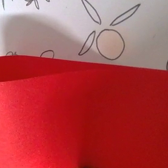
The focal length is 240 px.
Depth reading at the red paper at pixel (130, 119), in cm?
7.4
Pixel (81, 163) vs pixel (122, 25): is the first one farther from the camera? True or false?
true
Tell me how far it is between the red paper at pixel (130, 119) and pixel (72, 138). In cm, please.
2.3
